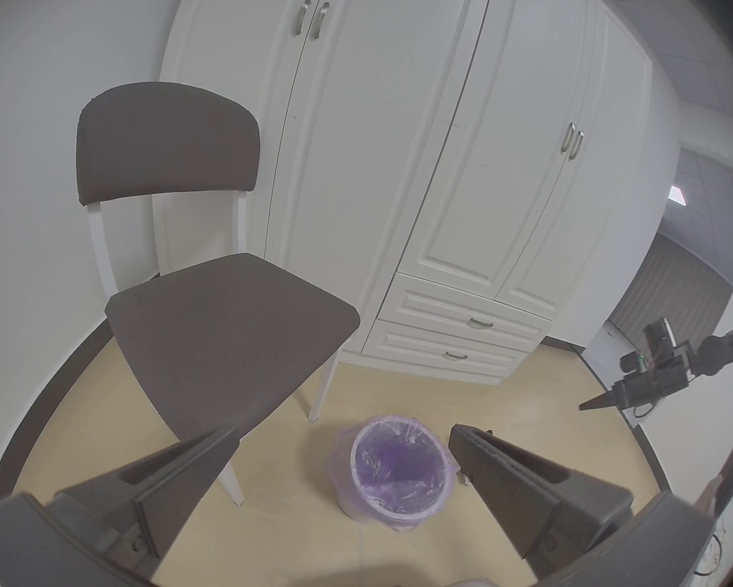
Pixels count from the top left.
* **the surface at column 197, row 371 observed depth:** 24.1 centimeters
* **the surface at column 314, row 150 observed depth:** 53.5 centimeters
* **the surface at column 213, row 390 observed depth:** 22.9 centimeters
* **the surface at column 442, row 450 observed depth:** 46.6 centimeters
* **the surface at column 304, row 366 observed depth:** 31.9 centimeters
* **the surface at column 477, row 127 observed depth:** 52.7 centimeters
